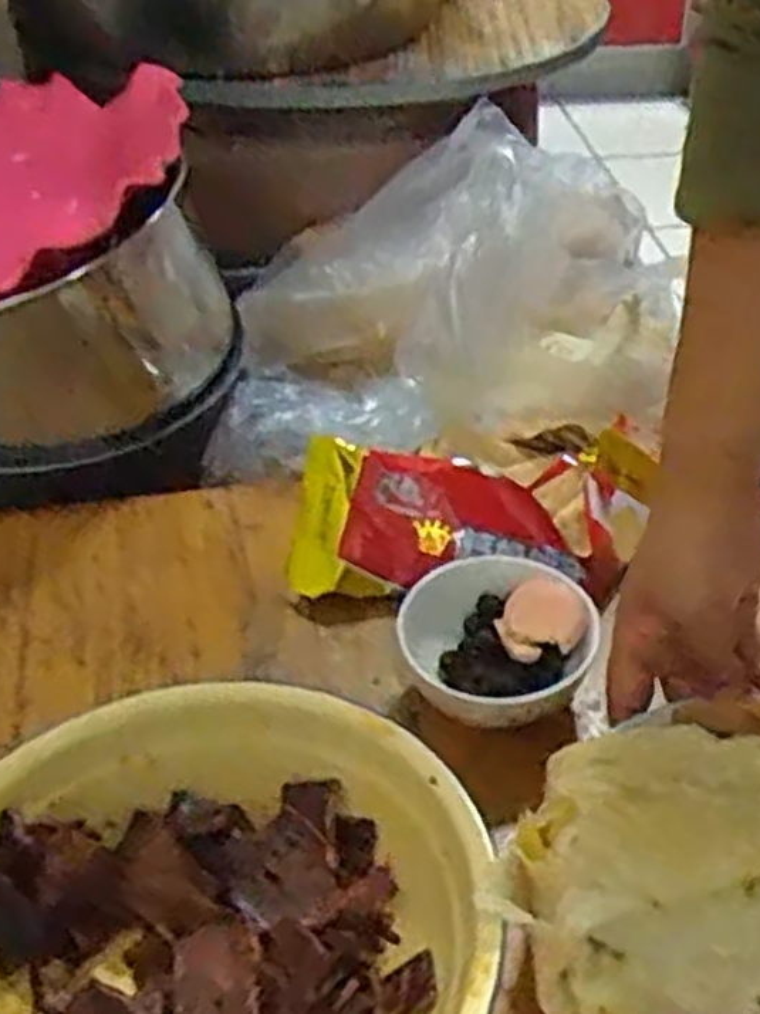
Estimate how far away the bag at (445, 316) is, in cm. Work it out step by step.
Opposite edges: (241, 295), (682, 295)
Actual span ≈ 30.8 cm
Span in pixels = 682 − 241 = 441 px
Focal length ≈ 1110 px
Distance from the camera = focal length × actual span ÷ span in pixels = 1110 × 30.8 ÷ 441 = 77.5 cm
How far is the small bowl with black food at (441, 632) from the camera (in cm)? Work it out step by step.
Opposite edges: (395, 638), (599, 638)
Actual span ≈ 10.2 cm
Span in pixels = 599 − 395 = 204 px
Distance from the camera = focal length × actual span ÷ span in pixels = 1110 × 10.2 ÷ 204 = 55.5 cm
